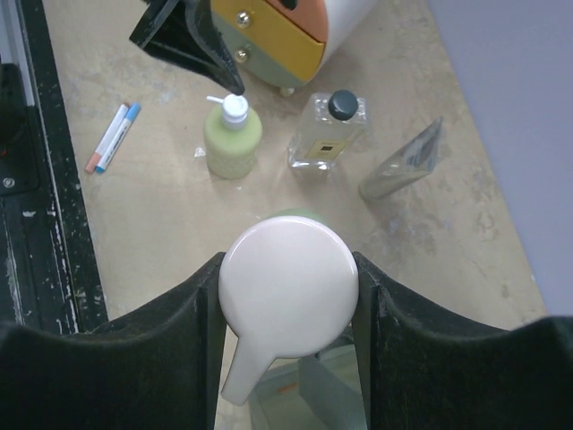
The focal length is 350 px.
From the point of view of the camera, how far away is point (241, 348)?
0.389ft

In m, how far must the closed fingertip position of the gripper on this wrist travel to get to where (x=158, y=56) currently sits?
0.192

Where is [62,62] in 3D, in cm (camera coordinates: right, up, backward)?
(-36.3, 24.8, -54.7)

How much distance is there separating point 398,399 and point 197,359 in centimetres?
5.2

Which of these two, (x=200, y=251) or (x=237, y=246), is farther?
(x=200, y=251)

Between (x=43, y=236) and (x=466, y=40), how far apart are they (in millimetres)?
791

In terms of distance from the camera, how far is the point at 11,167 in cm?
49.4

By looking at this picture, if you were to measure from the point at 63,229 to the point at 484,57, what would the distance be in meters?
0.762

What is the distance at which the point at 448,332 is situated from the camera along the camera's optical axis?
0.066m

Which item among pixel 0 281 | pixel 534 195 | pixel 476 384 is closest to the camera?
pixel 476 384

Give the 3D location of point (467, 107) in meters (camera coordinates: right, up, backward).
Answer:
(0.346, 0.222, -0.687)

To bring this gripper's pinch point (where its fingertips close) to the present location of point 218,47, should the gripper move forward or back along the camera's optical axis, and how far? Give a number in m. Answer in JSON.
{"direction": "forward", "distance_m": 0.080}

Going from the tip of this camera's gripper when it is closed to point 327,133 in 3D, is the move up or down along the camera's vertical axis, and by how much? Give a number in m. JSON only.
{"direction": "up", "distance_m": 0.128}

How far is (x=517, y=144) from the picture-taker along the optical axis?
24.16 inches

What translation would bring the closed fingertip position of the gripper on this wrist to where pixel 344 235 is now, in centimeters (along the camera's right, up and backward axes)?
(8.6, -1.0, -43.1)

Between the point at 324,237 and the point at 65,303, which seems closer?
the point at 324,237

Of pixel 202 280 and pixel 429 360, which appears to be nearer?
pixel 429 360

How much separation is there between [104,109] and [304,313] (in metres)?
0.559

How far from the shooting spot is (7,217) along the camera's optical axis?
1.583 ft

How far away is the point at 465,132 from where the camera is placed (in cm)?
67.3

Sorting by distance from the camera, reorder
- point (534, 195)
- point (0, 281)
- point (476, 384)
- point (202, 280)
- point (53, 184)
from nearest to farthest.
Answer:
point (476, 384) < point (202, 280) < point (0, 281) < point (53, 184) < point (534, 195)

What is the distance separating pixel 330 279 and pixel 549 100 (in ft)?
2.018

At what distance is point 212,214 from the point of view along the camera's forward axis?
1.788 feet

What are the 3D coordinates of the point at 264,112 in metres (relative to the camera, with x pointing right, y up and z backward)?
(-0.048, 0.182, -0.597)

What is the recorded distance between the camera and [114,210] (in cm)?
51.8

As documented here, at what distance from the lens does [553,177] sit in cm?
56.7

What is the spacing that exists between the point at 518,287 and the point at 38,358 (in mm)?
739
